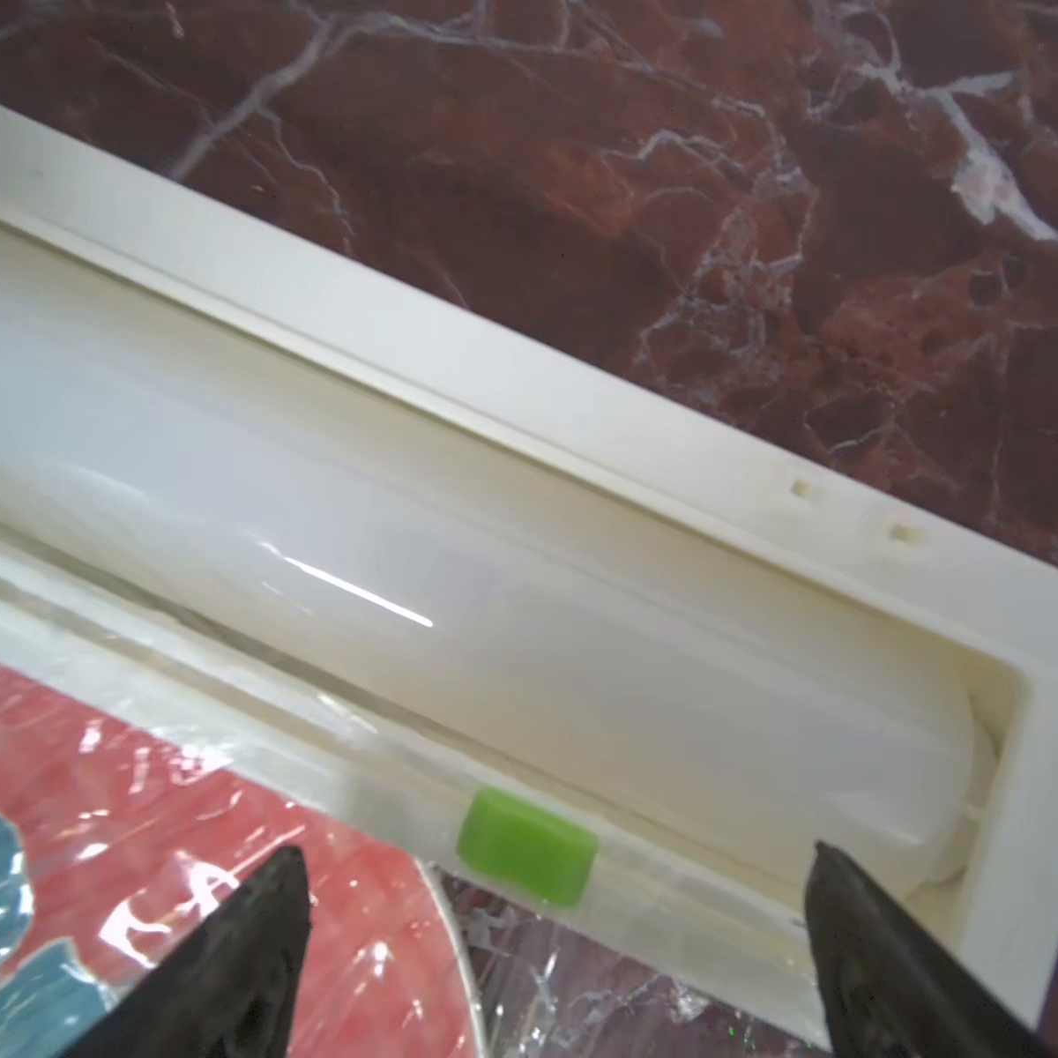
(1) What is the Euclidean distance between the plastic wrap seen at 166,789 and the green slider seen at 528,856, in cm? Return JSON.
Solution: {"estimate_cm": 12.1}
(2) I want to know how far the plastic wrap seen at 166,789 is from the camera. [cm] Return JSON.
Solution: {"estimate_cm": 16.4}
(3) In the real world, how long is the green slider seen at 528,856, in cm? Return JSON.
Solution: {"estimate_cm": 2.3}
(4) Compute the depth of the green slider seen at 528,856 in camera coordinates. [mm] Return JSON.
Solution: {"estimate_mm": 101}
